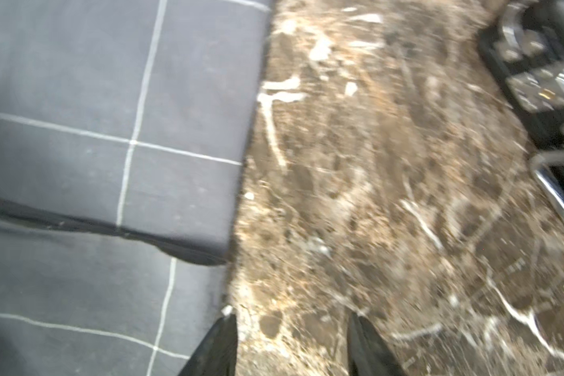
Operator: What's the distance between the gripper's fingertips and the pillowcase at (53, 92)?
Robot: 0.164 m.
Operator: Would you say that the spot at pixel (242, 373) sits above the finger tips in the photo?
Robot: No.
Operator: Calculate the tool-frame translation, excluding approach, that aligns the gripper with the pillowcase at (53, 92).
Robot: Left: 0.128 m; up: 0.059 m.
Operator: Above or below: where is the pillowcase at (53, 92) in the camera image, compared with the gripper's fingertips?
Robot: Above.
